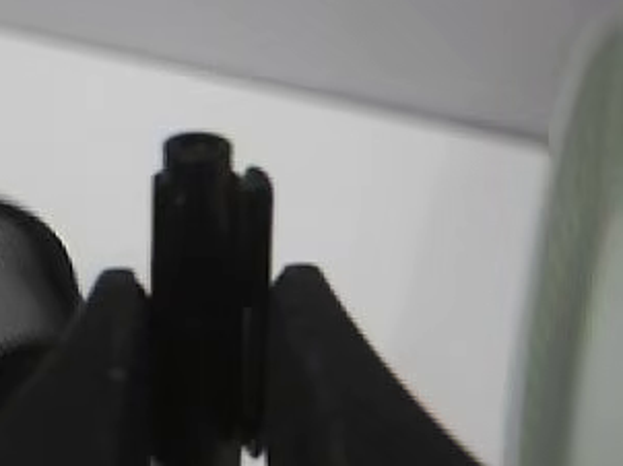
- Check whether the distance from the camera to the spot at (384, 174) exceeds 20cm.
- yes
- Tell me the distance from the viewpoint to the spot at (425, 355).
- 34.0cm
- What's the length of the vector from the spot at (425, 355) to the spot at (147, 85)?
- 14.6cm
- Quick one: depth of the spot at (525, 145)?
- 36.9cm
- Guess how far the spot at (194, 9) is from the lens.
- 39.9cm
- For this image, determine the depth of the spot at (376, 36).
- 38.7cm
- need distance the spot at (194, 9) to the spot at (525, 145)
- 13.9cm
